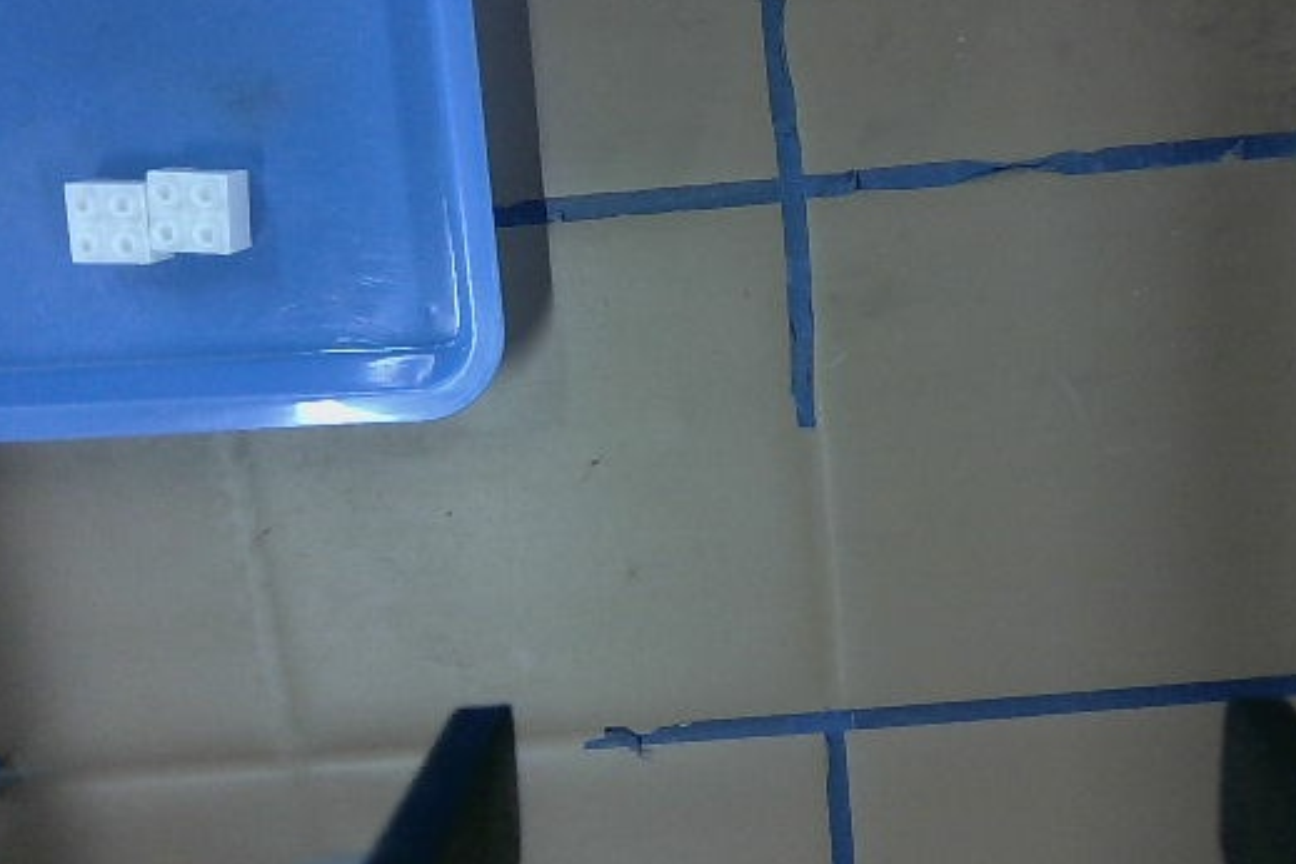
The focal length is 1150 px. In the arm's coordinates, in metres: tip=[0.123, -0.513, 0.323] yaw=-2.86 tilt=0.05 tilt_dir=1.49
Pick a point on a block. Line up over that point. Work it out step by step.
Block: pixel (198, 206)
Where the gripper would land: (822, 336)
Error right in the picture: about -0.244 m
Error up in the picture: about 0.058 m
Picture right, in the arm's axes = (cos(yaw), sin(yaw)) = (cos(-2.86), sin(-2.86)) = (-0.961, -0.278)
Picture up, in the arm's axes = (-sin(yaw), cos(yaw)) = (0.278, -0.961)
Move = error right * picture right + error up * picture up = -0.244 * (-0.961, -0.278) + 0.058 * (0.278, -0.961) = (0.251, 0.012) m
New position = tip + move = (0.123, -0.513) + (0.251, 0.012) = (0.374, -0.501) m
Length of the move = sqrt(0.251^2 + 0.012^2) = 0.251 m
Lined up to begin with (within 0.02 m)? 0.251 >= 0.02, so no
